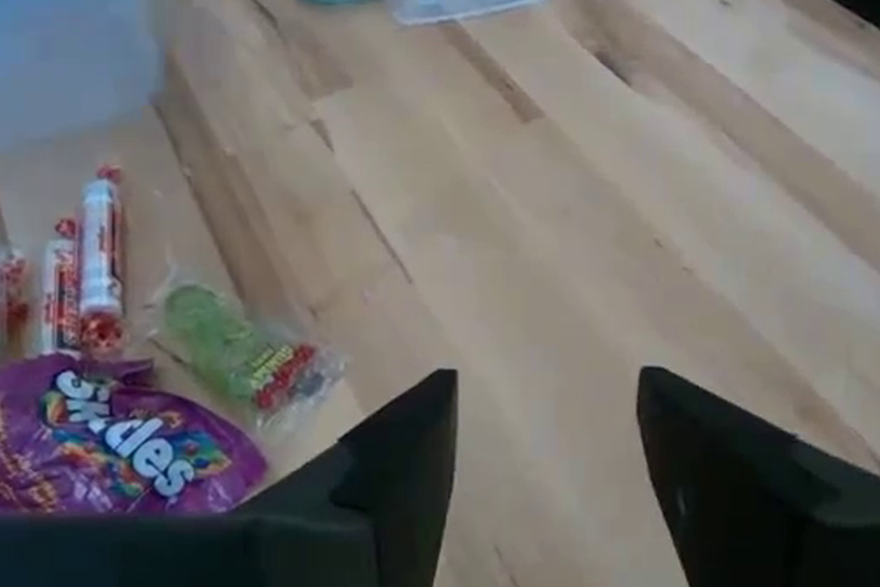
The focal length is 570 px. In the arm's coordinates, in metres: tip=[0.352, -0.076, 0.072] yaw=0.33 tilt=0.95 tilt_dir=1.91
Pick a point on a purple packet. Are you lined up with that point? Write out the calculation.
Purple packet: pixel (116, 445)
Going straight down, the gripper lands at: (535, 497)
Gap right in the picture ≈ -0.123 m
Gap up in the picture ≈ 0.011 m
Picture right, in the arm's axes = (cos(yaw), sin(yaw)) = (cos(0.33), sin(0.33)) = (0.946, 0.324)
Picture up, in the arm's axes = (-sin(yaw), cos(yaw)) = (-0.324, 0.946)
Move = gap right × picture right + gap up × picture up = -0.123 × (0.946, 0.324) + 0.011 × (-0.324, 0.946) = (-0.120, -0.029) m
Target = tip + move = (0.352, -0.076) + (-0.120, -0.029) = (0.232, -0.105) m
Distance to move = √((-0.120)² + (-0.029)²) = 0.123 m
Lined up (within 0.02 m)? 0.123 ≥ 0.02, so no
